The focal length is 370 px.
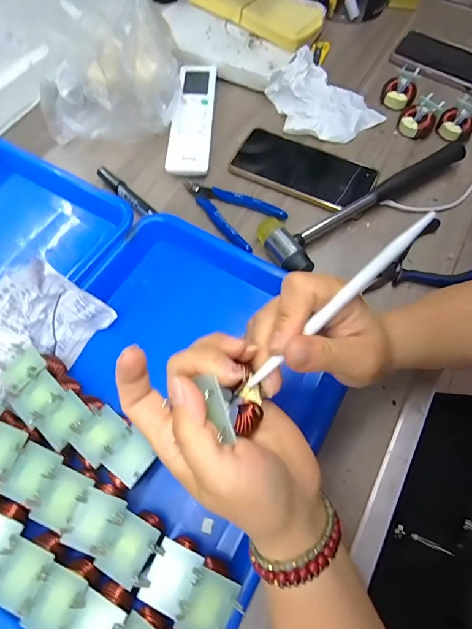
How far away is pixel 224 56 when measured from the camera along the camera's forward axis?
1.581 ft

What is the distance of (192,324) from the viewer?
378mm

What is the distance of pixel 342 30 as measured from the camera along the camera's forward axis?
580 millimetres

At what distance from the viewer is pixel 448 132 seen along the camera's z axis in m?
0.46

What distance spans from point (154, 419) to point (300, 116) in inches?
16.78

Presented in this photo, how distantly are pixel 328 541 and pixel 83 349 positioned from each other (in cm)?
25.5

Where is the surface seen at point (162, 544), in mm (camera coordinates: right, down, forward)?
(-49, 151, 240)

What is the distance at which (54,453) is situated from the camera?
0.867ft

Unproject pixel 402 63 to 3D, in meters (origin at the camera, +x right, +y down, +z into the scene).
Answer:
(0.238, -0.358, 0.521)

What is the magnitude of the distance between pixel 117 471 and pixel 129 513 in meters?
0.03

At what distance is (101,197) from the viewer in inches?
15.11

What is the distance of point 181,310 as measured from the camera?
376mm

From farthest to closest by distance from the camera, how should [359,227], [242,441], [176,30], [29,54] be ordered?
[176,30] > [29,54] > [359,227] > [242,441]

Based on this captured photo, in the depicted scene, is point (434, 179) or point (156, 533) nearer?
point (156, 533)

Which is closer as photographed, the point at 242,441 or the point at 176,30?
the point at 242,441

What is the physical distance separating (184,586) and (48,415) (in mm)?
150

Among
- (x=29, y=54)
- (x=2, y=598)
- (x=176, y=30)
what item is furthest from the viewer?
(x=176, y=30)

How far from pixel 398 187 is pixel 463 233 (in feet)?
0.29

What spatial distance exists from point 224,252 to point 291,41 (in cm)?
33.6

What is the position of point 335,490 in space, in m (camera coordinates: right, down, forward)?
(0.080, 0.142, 0.294)

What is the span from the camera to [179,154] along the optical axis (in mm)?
422

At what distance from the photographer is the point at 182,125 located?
1.446 feet

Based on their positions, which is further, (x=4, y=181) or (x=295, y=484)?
(x=4, y=181)
